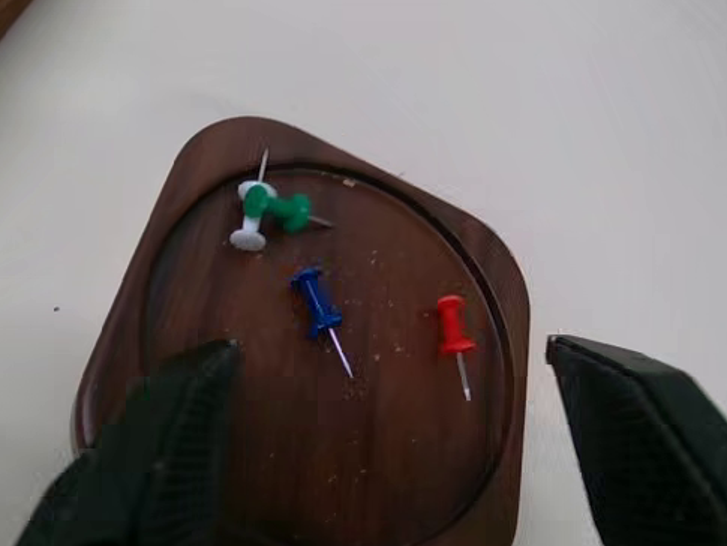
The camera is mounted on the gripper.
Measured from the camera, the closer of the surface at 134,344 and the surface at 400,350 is the surface at 134,344.
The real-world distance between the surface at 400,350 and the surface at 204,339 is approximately 46 millimeters.
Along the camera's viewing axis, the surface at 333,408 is 121 millimeters out.
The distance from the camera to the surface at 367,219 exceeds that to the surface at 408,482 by 24 millimeters.
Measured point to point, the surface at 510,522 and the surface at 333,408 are 49 millimeters apart.
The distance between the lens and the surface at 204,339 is 112 millimeters.
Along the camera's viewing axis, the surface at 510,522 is 130 millimeters out.
